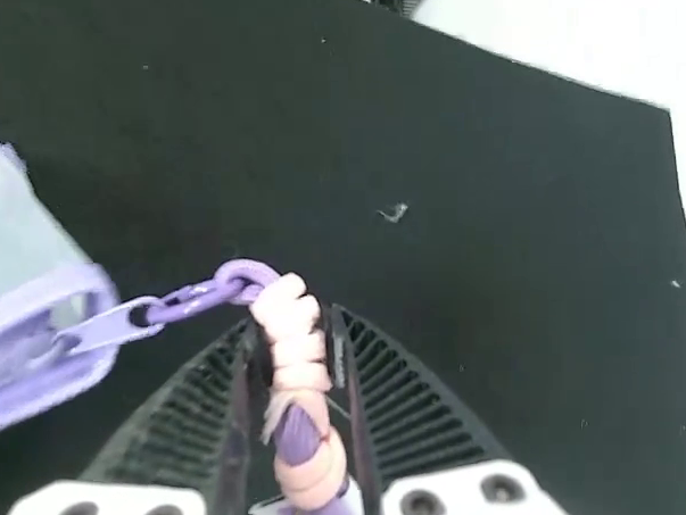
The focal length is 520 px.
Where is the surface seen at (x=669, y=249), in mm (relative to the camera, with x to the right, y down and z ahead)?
(266, -7, 424)

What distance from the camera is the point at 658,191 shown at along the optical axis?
441 mm

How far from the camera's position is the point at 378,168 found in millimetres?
354

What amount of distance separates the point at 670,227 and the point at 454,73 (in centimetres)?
22.2

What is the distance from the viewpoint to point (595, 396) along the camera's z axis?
1.171 ft

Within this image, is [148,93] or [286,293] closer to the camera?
[286,293]

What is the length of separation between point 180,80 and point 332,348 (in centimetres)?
25.8

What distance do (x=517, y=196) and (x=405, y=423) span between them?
12.78 inches

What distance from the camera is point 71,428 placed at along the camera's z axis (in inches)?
9.84

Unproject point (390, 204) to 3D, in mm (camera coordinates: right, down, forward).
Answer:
(32, -36, 349)

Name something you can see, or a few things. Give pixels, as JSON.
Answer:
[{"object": "pale floor", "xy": [576, 36]}, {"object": "slider", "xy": [92, 324]}]

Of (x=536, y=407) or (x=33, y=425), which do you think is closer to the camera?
(x=33, y=425)

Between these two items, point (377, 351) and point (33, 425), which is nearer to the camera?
point (377, 351)

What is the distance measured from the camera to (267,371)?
12.6 centimetres

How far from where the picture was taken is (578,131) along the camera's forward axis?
16.88 inches

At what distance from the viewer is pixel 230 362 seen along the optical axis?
4.45 inches

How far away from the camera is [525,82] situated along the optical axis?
0.42 metres

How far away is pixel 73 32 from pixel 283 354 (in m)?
0.28
